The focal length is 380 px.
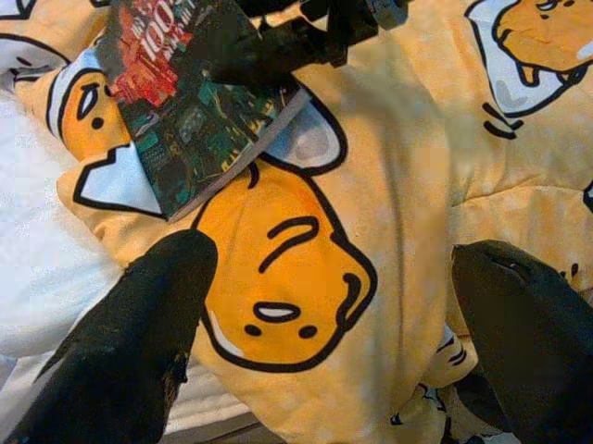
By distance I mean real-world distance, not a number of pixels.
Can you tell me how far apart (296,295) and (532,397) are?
166mm

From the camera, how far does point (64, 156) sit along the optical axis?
0.34 m

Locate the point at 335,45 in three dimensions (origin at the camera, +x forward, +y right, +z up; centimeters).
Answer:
(19.5, 1.8, 9.2)

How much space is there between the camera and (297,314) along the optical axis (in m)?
0.23

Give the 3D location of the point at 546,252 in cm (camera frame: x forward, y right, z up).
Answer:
(31.1, 20.3, -2.5)

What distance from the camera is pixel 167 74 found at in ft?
0.95

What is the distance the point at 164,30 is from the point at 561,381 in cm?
31.5

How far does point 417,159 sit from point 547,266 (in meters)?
0.19

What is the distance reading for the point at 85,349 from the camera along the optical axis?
2.22 inches

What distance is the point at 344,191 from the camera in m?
0.24

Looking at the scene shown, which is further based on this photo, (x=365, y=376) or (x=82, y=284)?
(x=82, y=284)

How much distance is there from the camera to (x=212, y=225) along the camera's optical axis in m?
0.26

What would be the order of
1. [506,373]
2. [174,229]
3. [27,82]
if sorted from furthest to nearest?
[27,82] → [174,229] → [506,373]

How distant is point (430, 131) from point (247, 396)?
8.68 inches

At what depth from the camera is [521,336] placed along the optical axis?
0.238 feet

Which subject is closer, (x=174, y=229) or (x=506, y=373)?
(x=506, y=373)

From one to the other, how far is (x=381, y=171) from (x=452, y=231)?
0.08 meters

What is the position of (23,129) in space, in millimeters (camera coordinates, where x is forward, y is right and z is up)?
(372, -274, 92)

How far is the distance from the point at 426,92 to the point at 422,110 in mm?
27

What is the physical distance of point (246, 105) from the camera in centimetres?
24.7

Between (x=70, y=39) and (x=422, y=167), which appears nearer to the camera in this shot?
(x=422, y=167)

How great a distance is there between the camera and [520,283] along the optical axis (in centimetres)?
7.5

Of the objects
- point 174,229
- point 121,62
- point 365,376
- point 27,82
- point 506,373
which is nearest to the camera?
point 506,373
